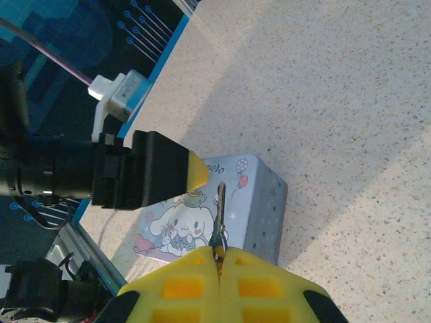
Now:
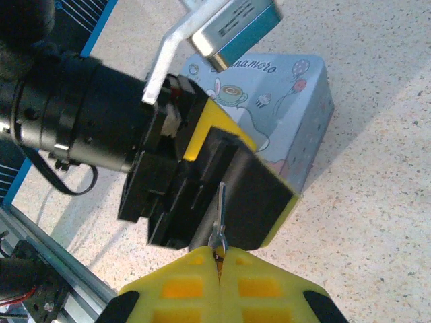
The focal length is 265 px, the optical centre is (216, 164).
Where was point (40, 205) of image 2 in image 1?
[102, 228]
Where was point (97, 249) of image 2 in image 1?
hidden
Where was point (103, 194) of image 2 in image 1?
hidden
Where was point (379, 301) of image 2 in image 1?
out of view
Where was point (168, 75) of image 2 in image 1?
moved
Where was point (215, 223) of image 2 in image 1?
moved
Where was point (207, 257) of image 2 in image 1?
on the gripper
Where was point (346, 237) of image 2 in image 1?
out of view
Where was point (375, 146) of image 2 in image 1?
out of view
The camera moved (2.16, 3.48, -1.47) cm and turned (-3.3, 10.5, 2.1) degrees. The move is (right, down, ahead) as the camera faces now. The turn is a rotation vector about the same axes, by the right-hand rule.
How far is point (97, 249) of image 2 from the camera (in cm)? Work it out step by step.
Same point in image 1: hidden, so can't triangulate
Depth by eye ≈ 40.3 cm
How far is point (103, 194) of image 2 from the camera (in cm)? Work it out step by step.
Same point in image 1: hidden, so can't triangulate
Depth by eye ≈ 44.4 cm
